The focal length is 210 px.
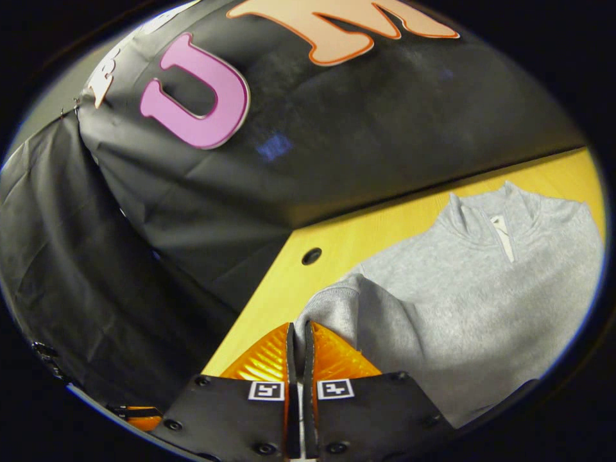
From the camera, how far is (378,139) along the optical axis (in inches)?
12.52

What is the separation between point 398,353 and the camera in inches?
5.84

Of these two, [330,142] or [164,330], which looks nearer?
[330,142]

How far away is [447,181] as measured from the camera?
0.330 metres

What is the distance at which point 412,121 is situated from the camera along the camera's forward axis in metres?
0.275

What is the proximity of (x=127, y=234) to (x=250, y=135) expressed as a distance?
61.6cm

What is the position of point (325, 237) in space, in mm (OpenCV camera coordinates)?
(39, 17, 450)

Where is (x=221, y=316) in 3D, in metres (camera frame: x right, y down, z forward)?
(-0.346, 0.392, 0.716)

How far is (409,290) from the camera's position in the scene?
9.82 inches

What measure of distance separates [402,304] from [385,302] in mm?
76

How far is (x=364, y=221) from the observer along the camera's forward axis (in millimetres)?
415

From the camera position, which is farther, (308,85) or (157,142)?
(157,142)

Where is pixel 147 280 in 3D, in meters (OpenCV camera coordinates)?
(-0.555, 0.193, 0.540)

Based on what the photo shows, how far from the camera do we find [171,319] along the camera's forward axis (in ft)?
1.756

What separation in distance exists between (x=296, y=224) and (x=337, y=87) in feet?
1.220

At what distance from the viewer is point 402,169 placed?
1.124 ft

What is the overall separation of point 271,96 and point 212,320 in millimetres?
829

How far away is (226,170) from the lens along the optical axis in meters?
0.426

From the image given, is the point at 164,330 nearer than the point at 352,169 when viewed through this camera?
No

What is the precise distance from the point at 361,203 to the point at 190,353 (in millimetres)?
752

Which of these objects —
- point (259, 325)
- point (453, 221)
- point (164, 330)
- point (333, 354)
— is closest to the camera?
point (333, 354)

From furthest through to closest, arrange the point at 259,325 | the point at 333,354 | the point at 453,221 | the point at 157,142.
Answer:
the point at 157,142 → the point at 259,325 → the point at 453,221 → the point at 333,354

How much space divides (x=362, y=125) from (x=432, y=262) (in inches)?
10.82
